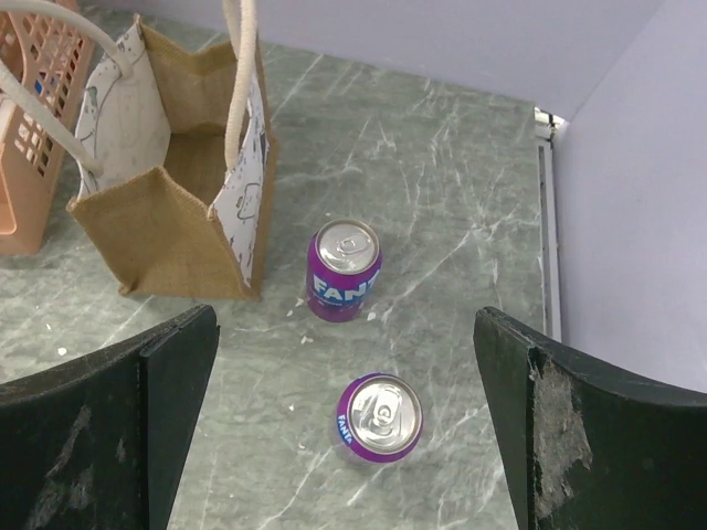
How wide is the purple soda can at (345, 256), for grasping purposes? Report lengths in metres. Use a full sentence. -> The purple soda can at (345, 256) has a width of 0.061 m.
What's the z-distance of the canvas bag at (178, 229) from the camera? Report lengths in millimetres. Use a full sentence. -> The camera sees the canvas bag at (178, 229) at a depth of 379 mm.
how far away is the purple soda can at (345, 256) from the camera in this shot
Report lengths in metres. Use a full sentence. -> The distance from the camera to the purple soda can at (345, 256) is 0.365 m.
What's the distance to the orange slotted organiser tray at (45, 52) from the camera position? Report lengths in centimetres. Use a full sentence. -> Looking through the camera, the orange slotted organiser tray at (45, 52) is about 46.8 cm away.
